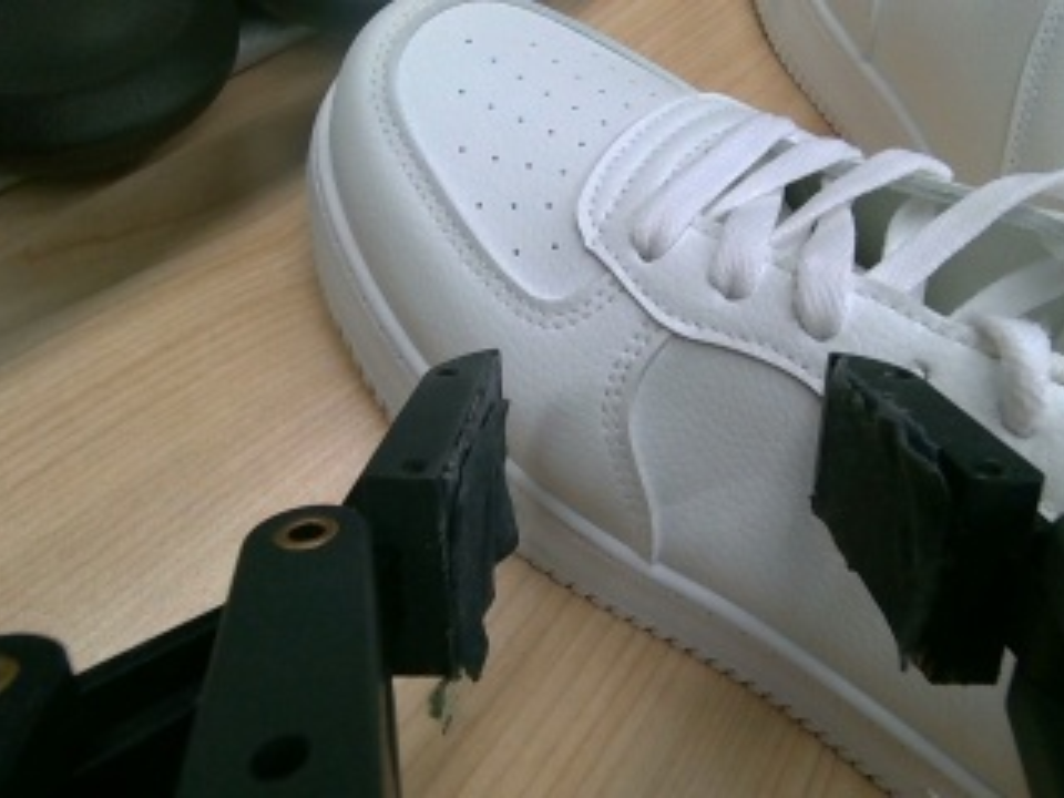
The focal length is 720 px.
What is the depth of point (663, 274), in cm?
12.7
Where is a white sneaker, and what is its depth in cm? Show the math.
Location: (546, 224)
Edges: (715, 660), (865, 163)
Size in the image = √((865 − 715)² + (660 − 163)²) = 519 px
True size ≈ 10.4 cm
Distance = focal length × true size ÷ size in the image = 720 × 10.4 ÷ 519 = 14.4 cm
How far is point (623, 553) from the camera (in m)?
0.143
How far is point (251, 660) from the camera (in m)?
0.056
